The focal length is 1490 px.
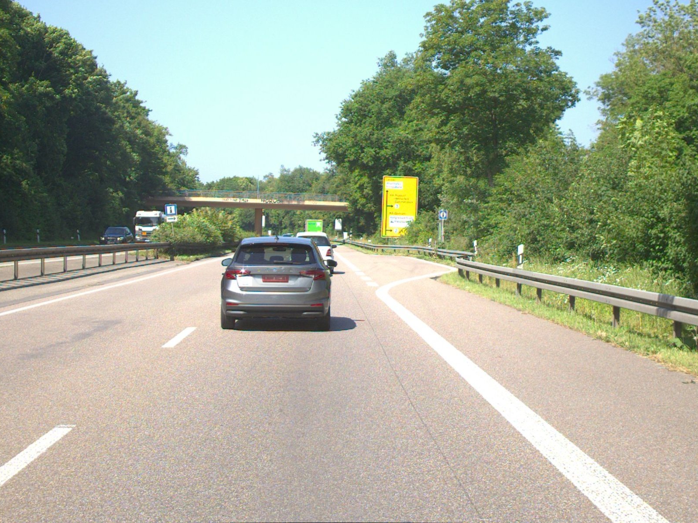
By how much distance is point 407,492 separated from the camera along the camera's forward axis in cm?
899

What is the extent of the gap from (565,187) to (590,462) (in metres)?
31.2

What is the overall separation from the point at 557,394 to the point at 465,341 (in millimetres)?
7120

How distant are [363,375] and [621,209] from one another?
1501cm

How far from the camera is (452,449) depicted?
35.6 feet

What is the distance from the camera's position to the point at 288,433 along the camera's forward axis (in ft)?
37.7

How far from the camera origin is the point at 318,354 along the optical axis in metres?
18.8

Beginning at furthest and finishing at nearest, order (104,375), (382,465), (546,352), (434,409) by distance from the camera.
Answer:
(546,352)
(104,375)
(434,409)
(382,465)

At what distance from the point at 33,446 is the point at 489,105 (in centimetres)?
5973

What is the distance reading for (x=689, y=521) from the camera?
26.9ft

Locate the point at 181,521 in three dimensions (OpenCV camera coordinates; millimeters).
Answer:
(-897, 1381, 7980)

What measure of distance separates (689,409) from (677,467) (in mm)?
3310

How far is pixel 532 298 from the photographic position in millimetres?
33633

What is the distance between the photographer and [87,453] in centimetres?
1036

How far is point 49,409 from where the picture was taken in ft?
42.1

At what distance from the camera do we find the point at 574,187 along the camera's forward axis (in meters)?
40.8

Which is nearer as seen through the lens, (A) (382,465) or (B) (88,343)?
(A) (382,465)

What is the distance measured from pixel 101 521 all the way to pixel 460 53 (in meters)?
62.8

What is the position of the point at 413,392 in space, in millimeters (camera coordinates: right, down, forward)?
(623, 1260, 14501)

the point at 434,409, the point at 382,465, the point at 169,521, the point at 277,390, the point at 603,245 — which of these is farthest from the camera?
the point at 603,245

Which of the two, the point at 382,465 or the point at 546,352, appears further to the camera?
the point at 546,352

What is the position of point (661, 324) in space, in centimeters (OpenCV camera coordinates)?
(476, 94, 2284)
